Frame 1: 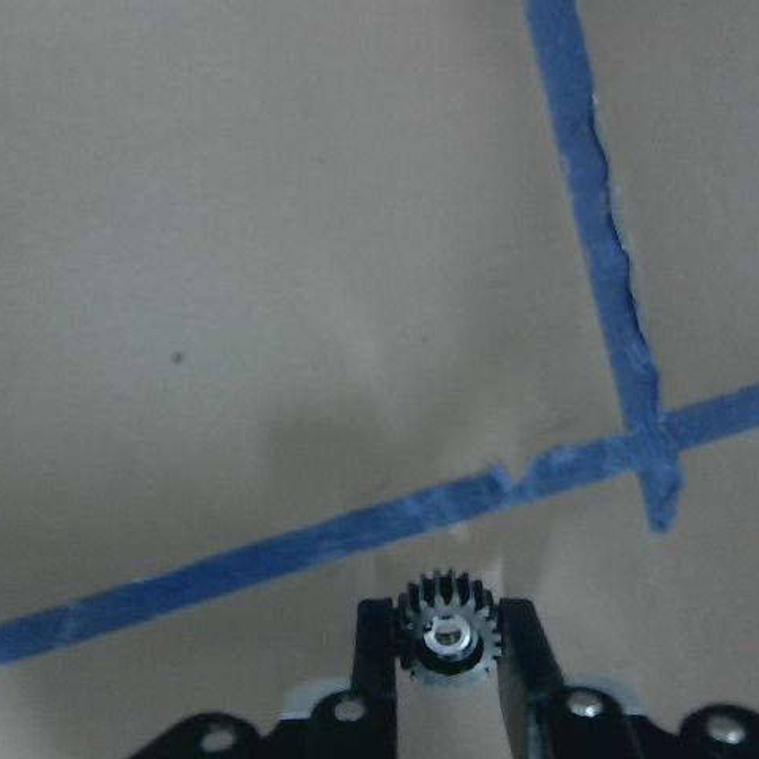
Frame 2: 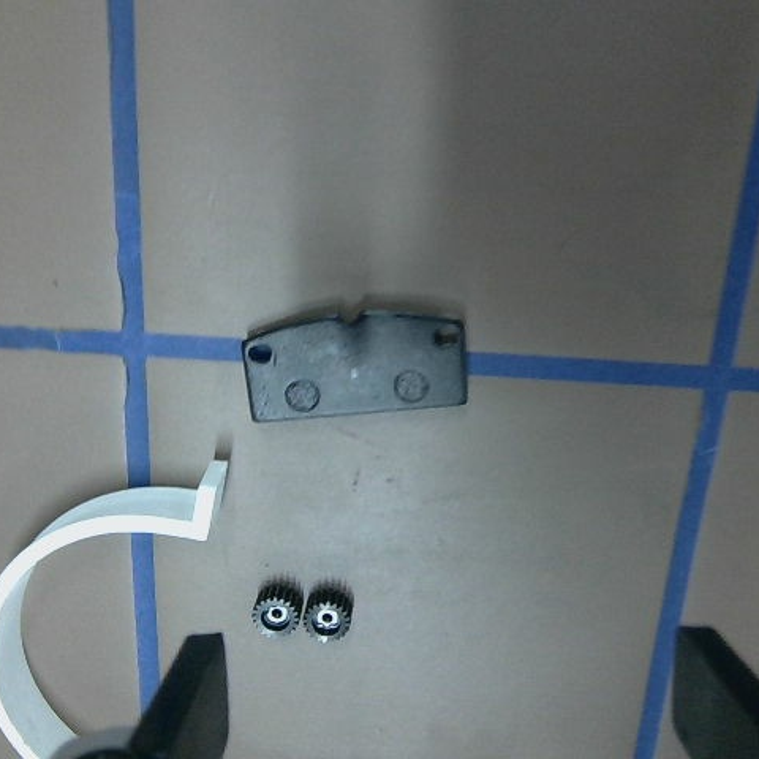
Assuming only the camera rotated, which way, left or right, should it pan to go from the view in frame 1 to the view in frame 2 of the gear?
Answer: right
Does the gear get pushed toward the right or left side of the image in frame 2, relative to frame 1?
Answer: left
